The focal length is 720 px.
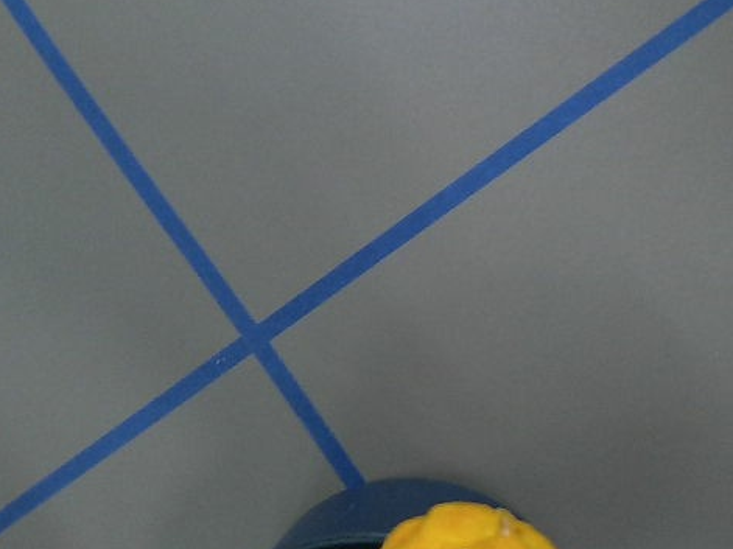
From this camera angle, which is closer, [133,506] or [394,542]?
[394,542]

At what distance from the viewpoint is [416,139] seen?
13.07 inches

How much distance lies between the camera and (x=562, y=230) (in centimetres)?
32.0

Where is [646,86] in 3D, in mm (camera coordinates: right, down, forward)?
(123, -82, 309)

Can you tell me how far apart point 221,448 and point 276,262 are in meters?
0.098

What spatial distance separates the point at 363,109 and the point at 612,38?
11.5cm

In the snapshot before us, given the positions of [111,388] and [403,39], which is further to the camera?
[111,388]

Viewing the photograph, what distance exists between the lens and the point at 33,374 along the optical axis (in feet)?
1.254

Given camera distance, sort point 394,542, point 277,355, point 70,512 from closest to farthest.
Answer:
point 394,542 → point 277,355 → point 70,512

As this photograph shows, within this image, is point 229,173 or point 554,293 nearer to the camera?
point 554,293

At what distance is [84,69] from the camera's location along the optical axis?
0.366 m

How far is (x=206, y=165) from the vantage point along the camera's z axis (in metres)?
0.355

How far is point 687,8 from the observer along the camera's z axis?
11.94 inches

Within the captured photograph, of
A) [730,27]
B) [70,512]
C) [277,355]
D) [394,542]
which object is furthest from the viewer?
[70,512]

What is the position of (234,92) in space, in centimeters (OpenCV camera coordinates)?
(-6.3, -8.7, 35.0)

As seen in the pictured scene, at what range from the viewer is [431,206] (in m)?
0.332

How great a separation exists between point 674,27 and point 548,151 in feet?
0.244

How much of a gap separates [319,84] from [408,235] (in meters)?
0.082

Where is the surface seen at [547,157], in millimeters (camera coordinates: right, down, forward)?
(81, -53, 320)

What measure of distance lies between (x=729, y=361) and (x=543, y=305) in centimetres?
8.4

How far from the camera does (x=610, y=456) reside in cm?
32.1

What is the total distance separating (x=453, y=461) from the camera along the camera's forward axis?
1.103 feet

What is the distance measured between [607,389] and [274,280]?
0.539 ft
